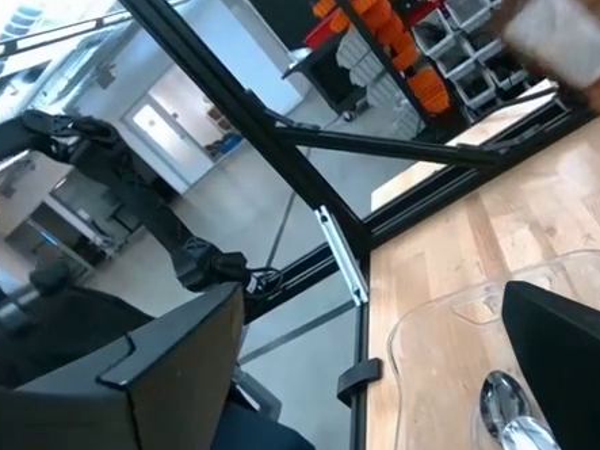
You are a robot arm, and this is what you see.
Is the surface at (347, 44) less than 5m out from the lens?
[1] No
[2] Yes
2
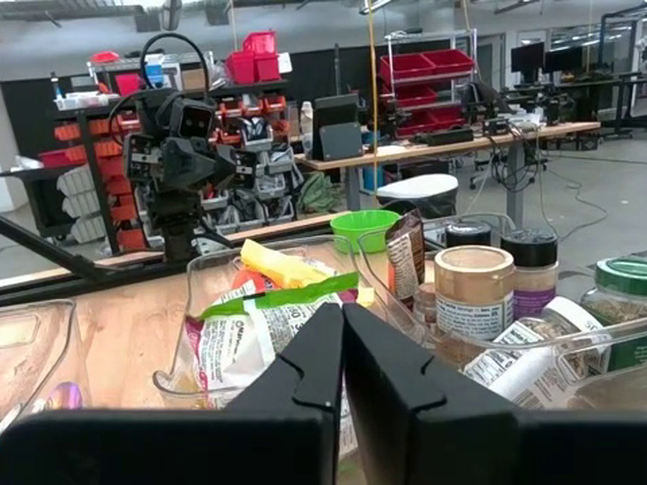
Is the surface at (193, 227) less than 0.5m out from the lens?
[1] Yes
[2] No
2
